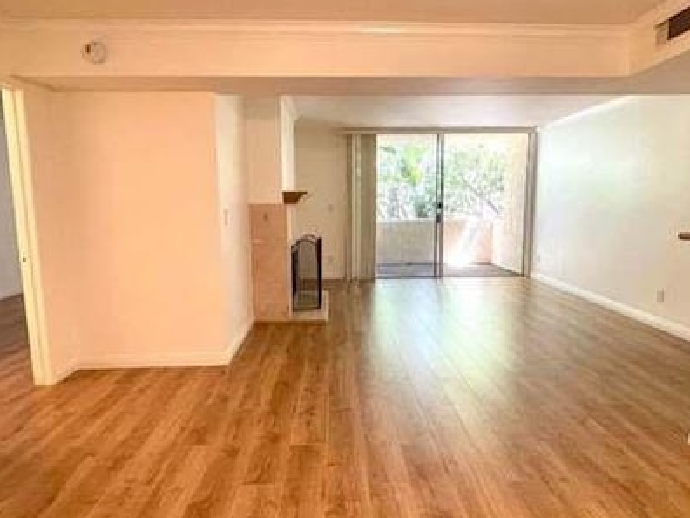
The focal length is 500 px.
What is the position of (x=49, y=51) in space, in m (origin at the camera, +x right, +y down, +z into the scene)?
(-1.75, -1.23, 3.03)

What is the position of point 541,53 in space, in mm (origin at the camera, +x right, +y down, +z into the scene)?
(1215, -1269, 3163)

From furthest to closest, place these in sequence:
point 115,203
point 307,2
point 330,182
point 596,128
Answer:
point 330,182 → point 596,128 → point 115,203 → point 307,2

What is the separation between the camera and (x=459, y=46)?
10.3 ft

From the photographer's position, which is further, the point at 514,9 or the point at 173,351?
the point at 173,351

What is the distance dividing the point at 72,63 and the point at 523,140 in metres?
6.95

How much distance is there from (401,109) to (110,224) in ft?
12.1

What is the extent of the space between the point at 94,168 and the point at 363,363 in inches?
94.7

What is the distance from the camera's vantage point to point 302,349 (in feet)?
13.9

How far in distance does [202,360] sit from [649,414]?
3001 millimetres

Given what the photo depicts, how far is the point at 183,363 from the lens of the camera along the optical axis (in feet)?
12.6

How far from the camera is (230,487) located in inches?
86.1

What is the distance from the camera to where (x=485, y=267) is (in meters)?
9.07

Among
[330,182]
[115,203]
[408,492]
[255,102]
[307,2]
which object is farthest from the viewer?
[330,182]

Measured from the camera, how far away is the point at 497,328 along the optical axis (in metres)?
4.84

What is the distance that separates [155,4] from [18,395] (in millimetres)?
2564

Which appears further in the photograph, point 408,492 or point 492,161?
point 492,161

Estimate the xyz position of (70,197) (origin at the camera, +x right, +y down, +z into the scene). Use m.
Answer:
(-1.94, -0.43, 3.59)

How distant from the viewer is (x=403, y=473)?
2281mm

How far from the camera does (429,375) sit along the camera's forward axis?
3.54 metres

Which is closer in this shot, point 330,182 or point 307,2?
point 307,2

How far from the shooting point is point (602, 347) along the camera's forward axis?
418cm

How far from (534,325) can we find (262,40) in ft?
11.8
